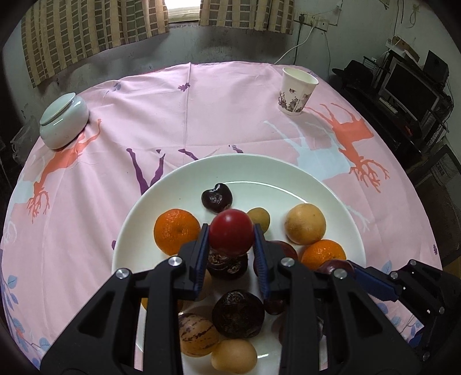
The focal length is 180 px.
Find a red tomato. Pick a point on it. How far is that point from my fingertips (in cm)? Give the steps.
Where the fingertips would meet: at (230, 229), depth ≈ 13.1 cm
Red tomato: at (231, 234), depth ≈ 10.1 cm
Forward = object depth − fingertip depth = 10.1 − 13.1 = -3.0 cm
Right of the fingertips ≈ 0.1 cm
Down from the fingertips ≈ -0.5 cm
Distance = √(forward² + right² + down²) = √((-3.0)² + 0.1² + (-0.5)²) = 3.0 cm
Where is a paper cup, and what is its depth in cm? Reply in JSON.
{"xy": [298, 84], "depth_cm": 25.7}
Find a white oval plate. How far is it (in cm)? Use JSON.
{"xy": [271, 184], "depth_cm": 20.5}
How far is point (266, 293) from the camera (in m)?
0.066
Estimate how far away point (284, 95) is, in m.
0.296
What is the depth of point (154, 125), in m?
0.280
